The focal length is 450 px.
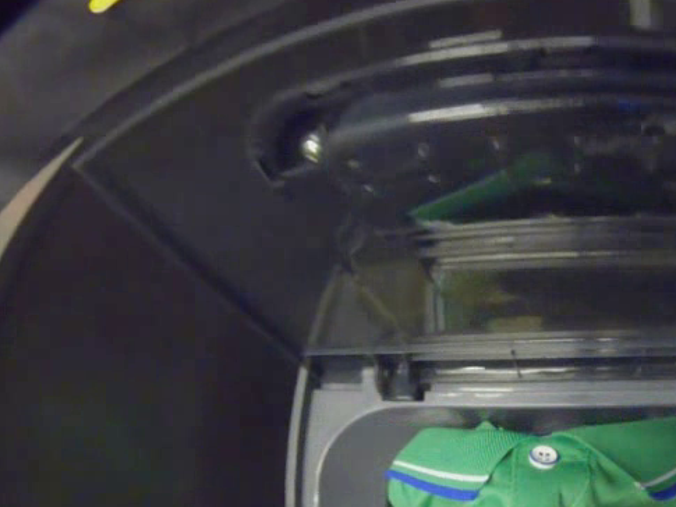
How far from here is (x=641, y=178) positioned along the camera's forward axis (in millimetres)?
122

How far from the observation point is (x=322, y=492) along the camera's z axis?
10.62 inches

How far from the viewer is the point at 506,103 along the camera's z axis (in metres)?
0.124

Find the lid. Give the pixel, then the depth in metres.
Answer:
(565, 148), 0.128 metres

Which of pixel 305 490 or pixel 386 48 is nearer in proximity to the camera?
pixel 386 48

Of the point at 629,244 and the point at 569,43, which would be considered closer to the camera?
the point at 569,43

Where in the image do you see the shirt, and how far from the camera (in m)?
(551, 481), 0.123 m

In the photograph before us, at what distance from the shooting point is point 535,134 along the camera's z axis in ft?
0.422

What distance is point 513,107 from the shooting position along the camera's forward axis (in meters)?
0.124

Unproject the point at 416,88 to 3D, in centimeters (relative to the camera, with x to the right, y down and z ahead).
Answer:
(1.8, -5.8, 12.9)

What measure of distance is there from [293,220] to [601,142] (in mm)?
124

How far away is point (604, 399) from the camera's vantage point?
19.5 cm

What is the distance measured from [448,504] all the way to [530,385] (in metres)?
0.110

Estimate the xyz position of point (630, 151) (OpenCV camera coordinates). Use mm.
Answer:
(85, -42, 117)

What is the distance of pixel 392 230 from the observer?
183 mm

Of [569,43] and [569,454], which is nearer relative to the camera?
[569,43]

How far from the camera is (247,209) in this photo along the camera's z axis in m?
0.194

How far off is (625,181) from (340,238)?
11.5 centimetres

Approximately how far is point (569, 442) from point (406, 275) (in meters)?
0.109
